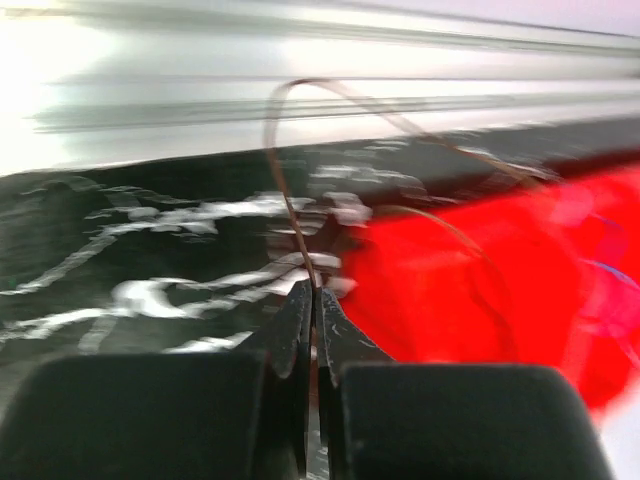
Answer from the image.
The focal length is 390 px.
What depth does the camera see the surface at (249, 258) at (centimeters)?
19.3 centimeters or so.
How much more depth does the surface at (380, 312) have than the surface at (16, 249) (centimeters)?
5.8 centimeters behind.
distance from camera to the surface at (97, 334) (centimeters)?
The surface at (97, 334) sits about 16.7 centimeters away.
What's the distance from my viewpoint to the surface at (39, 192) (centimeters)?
Looks like 14.1 centimeters.
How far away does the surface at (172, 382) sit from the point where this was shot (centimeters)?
Maybe 3.2 centimeters.
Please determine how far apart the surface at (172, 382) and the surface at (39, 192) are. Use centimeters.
My estimate is 14.5 centimeters.
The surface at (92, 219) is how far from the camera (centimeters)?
Close to 15.2 centimeters.
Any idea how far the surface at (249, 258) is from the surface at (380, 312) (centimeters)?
~7.2 centimeters
